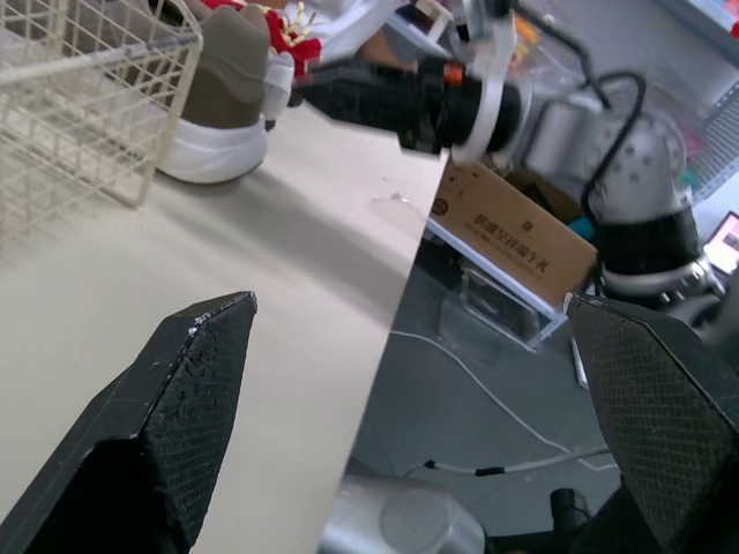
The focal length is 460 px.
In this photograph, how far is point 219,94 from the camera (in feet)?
0.913

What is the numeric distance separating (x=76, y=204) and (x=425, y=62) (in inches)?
8.62

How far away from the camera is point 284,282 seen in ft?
0.952

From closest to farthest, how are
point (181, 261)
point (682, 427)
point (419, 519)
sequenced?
point (682, 427), point (181, 261), point (419, 519)

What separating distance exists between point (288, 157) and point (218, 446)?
349mm

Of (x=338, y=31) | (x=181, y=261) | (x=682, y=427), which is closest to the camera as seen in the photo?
(x=682, y=427)

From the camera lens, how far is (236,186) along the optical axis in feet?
1.085

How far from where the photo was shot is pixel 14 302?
19.1 centimetres

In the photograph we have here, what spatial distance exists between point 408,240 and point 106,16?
0.886ft

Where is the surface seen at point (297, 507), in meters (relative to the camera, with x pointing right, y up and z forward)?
(-0.034, -0.103, 0.197)

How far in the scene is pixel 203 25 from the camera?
0.850ft

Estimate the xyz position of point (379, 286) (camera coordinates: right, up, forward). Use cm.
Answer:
(0.4, -1.1, 34.2)

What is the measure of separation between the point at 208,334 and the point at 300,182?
1.055 ft

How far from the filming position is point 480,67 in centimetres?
28.6

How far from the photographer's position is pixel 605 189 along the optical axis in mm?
303

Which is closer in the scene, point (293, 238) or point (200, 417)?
point (200, 417)

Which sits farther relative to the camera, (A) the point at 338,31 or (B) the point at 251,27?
(A) the point at 338,31

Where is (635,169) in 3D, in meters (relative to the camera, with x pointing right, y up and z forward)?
(0.167, 0.066, 0.289)

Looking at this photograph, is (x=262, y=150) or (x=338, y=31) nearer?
(x=262, y=150)

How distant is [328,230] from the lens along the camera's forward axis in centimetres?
35.7

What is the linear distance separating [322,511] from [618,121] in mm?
285

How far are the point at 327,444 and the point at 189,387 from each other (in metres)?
0.173

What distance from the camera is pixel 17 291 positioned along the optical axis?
19.5 cm
